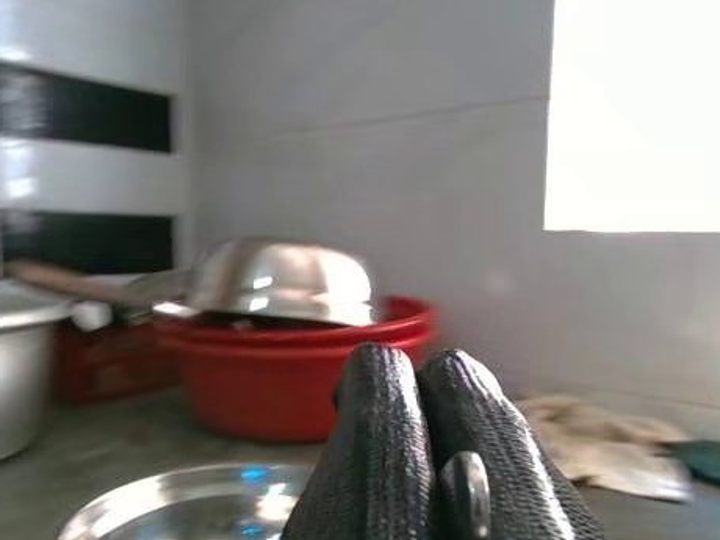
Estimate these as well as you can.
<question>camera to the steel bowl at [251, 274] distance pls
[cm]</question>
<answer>59.1</answer>
